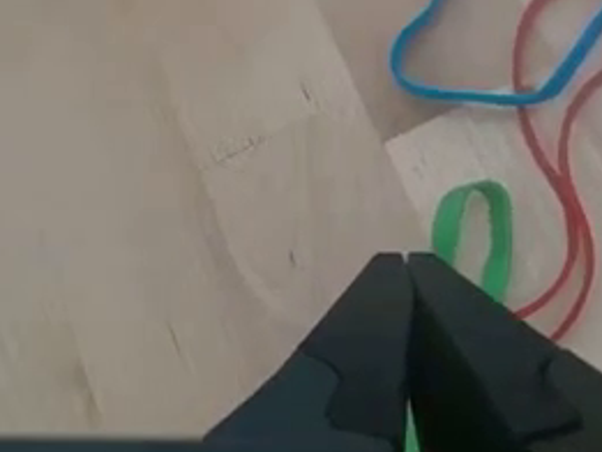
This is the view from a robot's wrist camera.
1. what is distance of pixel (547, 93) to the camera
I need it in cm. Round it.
About 18 centimeters.
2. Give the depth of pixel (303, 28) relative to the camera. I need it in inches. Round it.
Close to 8 inches.
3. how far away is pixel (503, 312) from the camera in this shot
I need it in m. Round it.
Roughly 0.09 meters.
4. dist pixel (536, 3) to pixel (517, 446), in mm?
Close to 146 millimeters.
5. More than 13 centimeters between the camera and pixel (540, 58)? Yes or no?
Yes
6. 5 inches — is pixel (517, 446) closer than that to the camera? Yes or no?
Yes
